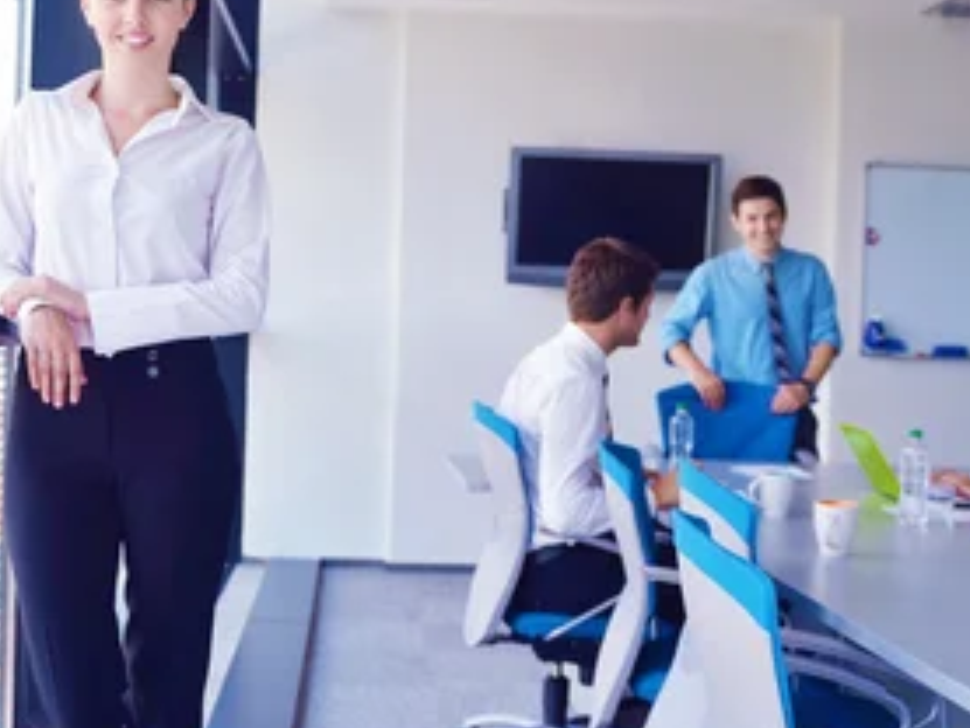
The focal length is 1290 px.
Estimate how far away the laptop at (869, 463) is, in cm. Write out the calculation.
Opposite edges: (849, 422), (895, 504)
Real span ≈ 24.2 cm
Span in the image = √((895 - 849)² + (504 - 422)²) = 94 px
Distance from the camera = focal length · real span / span in the image = 1290 · 24.2 / 94 = 332.1 cm
